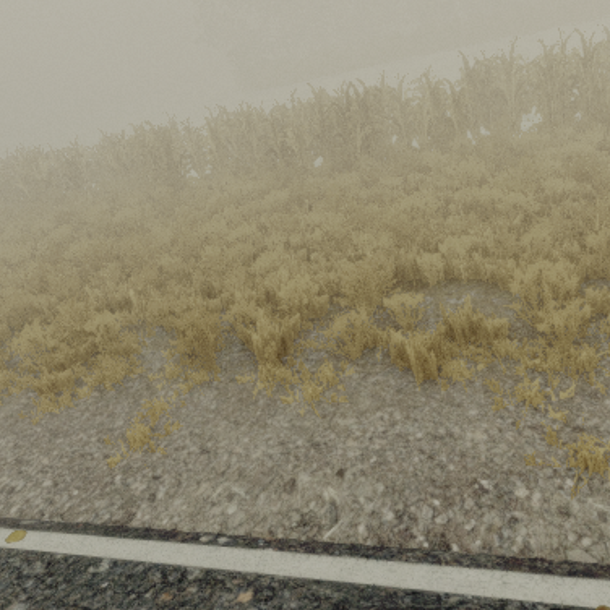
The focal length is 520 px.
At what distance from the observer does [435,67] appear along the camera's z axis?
92.3 feet

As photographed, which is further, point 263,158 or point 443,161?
point 263,158

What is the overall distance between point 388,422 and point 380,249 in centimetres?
319

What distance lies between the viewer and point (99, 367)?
6.31m

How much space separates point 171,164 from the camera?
13.9m

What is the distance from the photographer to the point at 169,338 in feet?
22.0

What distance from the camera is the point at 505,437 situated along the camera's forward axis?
4.13 metres

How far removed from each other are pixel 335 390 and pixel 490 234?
3181 mm

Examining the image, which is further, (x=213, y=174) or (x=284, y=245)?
(x=213, y=174)

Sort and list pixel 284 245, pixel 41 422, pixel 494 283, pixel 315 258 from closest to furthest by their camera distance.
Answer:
pixel 41 422
pixel 494 283
pixel 315 258
pixel 284 245

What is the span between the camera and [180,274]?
8.18 m

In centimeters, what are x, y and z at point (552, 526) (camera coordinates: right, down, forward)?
(151, 134, 341)

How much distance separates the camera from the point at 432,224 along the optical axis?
25.2ft

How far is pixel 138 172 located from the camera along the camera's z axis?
1548 cm

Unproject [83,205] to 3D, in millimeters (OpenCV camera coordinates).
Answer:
(-5916, -2694, 13339)

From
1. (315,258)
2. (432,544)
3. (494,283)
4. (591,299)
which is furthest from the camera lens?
(315,258)

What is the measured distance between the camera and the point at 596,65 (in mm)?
10193

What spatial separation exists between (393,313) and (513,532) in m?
2.94

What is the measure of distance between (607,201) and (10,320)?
28.7ft

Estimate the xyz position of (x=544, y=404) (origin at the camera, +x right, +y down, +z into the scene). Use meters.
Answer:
(1.89, 0.77, 4.33)

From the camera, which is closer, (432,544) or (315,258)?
(432,544)

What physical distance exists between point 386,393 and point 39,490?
10.6 feet
